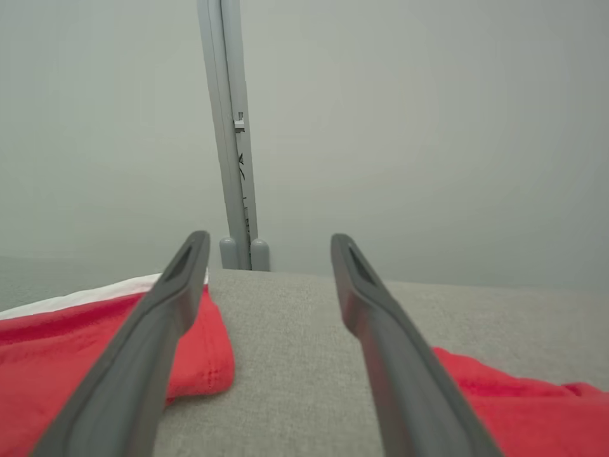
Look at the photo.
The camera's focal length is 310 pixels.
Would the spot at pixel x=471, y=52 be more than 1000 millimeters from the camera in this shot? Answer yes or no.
No.

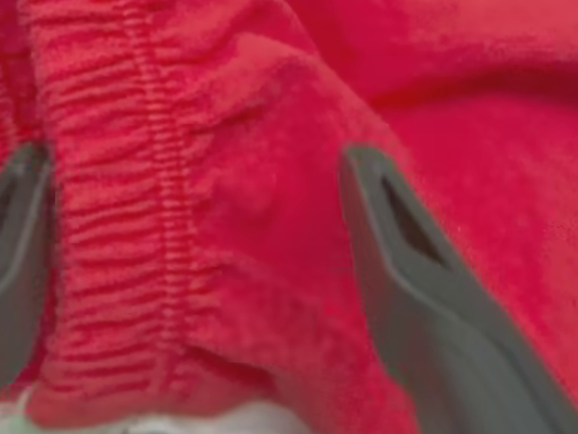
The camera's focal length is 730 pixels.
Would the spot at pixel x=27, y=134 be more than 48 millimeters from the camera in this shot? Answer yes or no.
Yes.

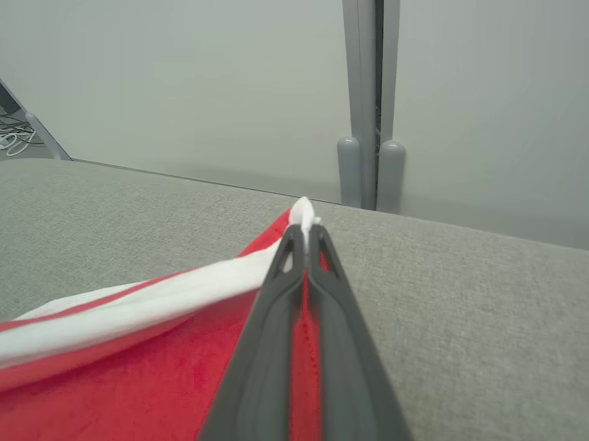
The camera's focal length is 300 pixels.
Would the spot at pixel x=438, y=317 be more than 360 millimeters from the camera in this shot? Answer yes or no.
No.

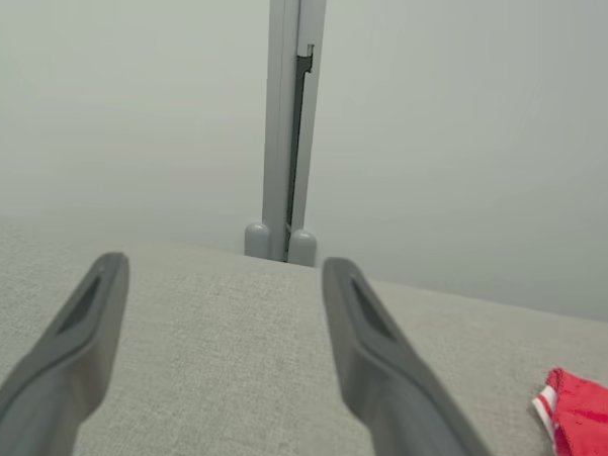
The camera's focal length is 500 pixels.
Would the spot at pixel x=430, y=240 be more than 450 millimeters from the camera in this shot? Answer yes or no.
Yes.

